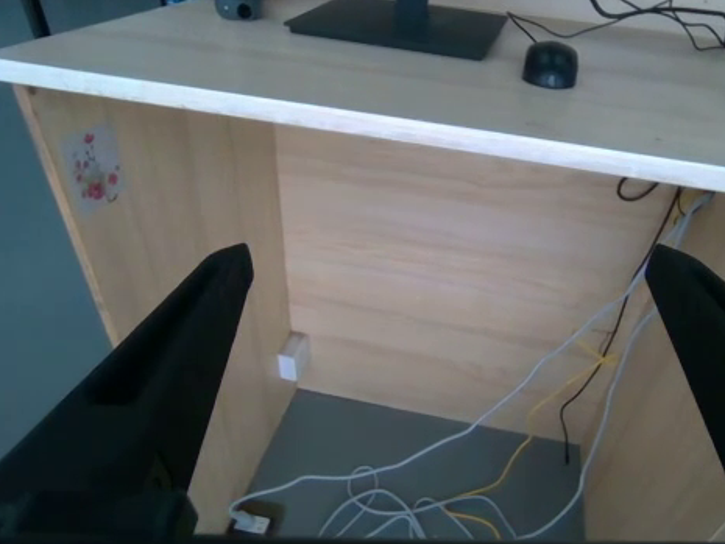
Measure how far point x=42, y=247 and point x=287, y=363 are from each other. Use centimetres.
105.2
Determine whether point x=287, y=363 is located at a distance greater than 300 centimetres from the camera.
no
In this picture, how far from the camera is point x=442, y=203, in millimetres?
903
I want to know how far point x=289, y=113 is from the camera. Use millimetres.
394
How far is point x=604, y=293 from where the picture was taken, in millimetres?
932
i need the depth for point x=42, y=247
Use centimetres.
172.9
